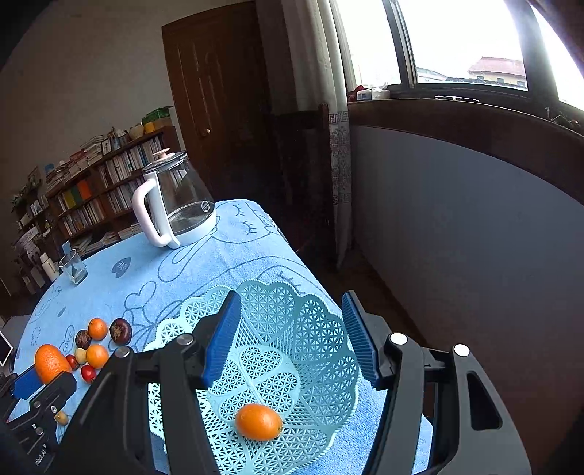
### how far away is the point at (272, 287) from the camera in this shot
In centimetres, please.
24.9 cm

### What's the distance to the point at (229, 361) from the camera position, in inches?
8.9 in

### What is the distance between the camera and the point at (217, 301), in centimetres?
25.3 cm

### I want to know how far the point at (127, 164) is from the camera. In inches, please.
56.5 in

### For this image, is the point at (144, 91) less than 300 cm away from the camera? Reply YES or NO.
YES

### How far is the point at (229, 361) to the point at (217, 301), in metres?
0.073 m

